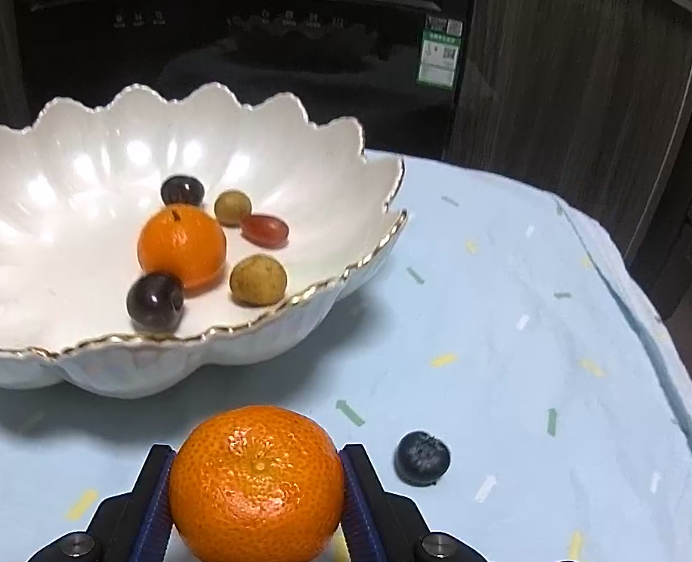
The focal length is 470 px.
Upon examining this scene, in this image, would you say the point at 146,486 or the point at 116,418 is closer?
the point at 146,486

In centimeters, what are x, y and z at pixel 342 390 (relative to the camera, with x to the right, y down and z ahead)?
(-0.1, 4.8, 20.1)

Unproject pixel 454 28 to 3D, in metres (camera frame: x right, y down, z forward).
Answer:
(0.136, -0.289, 0.468)

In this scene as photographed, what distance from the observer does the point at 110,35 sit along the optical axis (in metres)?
0.481

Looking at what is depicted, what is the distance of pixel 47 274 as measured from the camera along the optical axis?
0.223 meters

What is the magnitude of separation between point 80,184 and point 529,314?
1.015 feet

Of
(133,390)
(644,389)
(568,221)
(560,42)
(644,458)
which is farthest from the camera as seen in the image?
(560,42)

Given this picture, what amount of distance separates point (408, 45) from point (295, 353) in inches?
16.67

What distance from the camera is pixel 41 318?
0.638 feet

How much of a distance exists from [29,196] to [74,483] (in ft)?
0.706

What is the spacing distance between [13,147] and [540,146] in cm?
56.3

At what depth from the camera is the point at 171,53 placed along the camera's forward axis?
1.645ft

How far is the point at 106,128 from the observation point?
0.303m

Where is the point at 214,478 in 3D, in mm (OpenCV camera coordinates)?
(-27, 42, 90)

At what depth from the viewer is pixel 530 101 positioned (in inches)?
20.07

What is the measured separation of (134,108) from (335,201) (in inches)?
7.13

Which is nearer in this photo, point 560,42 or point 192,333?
point 192,333

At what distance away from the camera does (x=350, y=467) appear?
0.337 feet

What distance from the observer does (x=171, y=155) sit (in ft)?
1.048

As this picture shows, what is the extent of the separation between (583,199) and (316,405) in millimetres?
542

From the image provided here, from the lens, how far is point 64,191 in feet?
0.916

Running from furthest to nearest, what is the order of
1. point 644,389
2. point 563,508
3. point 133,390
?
point 644,389, point 563,508, point 133,390

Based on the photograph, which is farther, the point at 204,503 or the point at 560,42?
the point at 560,42
